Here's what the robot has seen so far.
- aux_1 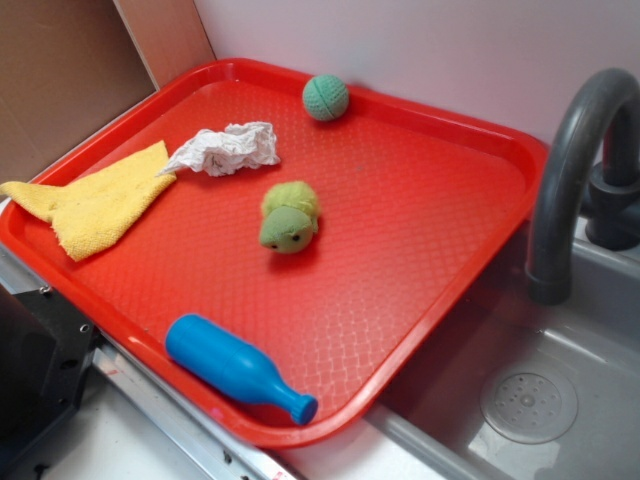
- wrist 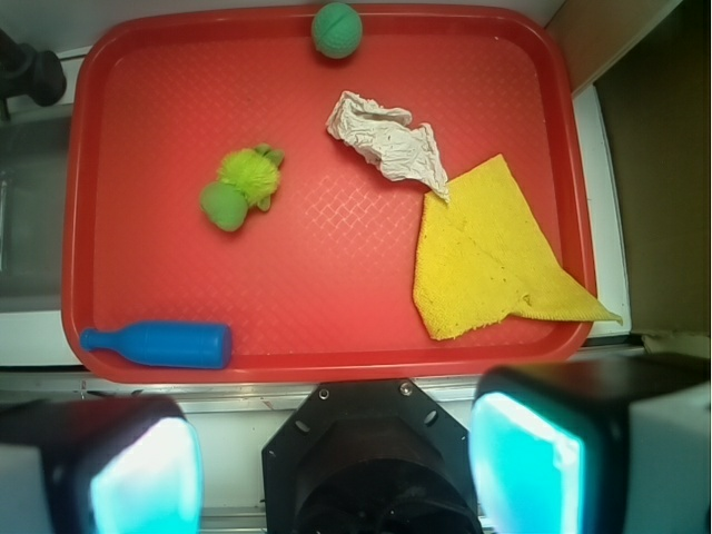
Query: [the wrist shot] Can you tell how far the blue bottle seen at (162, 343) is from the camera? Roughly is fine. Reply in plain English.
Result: Seen from the camera, the blue bottle seen at (162, 343) lies at a depth of 256 mm.
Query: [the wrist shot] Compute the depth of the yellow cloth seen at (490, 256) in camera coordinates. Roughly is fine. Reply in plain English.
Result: In camera coordinates, the yellow cloth seen at (490, 256) has a depth of 283 mm.
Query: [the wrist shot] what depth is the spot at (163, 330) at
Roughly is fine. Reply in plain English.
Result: The distance from the camera to the spot at (163, 330) is 260 mm.
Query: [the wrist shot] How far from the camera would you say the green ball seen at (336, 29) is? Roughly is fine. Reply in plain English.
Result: The camera sees the green ball seen at (336, 29) at a depth of 284 mm.
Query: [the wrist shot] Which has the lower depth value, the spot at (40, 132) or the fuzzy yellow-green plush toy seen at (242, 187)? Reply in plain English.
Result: Checking the spot at (40, 132) against the fuzzy yellow-green plush toy seen at (242, 187), the one with less depth is the fuzzy yellow-green plush toy seen at (242, 187).
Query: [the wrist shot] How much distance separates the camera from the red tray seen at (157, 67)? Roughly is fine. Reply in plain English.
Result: In camera coordinates, the red tray seen at (157, 67) has a depth of 310 mm.
